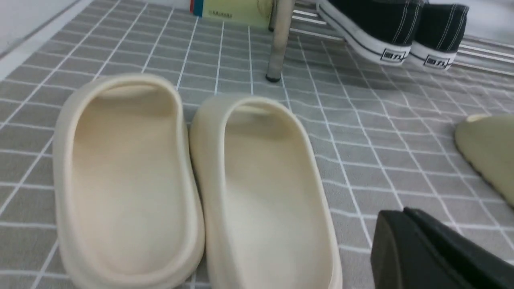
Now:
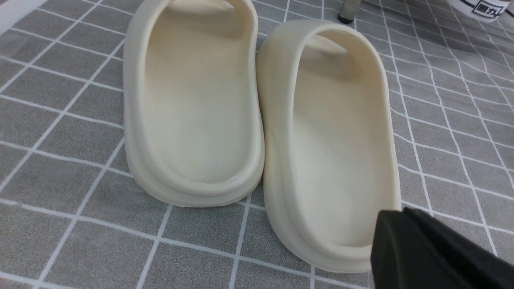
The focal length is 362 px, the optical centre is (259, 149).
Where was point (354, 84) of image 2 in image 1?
[282, 143]
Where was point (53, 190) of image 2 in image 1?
out of view
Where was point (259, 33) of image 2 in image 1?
[191, 106]
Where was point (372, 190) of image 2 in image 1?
[312, 244]
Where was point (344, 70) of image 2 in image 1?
[271, 132]
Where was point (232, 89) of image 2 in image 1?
[166, 169]
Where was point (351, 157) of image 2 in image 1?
[289, 215]
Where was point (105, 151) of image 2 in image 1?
[39, 256]
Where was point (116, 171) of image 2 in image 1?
[52, 275]
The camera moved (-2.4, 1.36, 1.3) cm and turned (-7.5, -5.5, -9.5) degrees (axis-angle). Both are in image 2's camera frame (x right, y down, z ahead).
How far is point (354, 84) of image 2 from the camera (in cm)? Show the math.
Match in image 1: (282, 143)
Lens distortion: small
Corrected for the turn = (282, 143) rotated by (7.5, 5.5, 9.5) degrees = (322, 102)
Shift in x = 322 - 354 = -32 px
Pixels from centre = 322 - 259 = 63 px
Depth = (focal length × move right - pixels from centre × move ahead) / shift = (362 × (-2.4) - 63 × 1.3) / (-32) = (-868.8 - 81.9) / (-32) = -950.7 / (-32) = 29.7 cm
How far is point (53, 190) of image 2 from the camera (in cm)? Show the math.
Match in image 1: out of view, so can't triangulate
Depth ≈ 21.4 cm
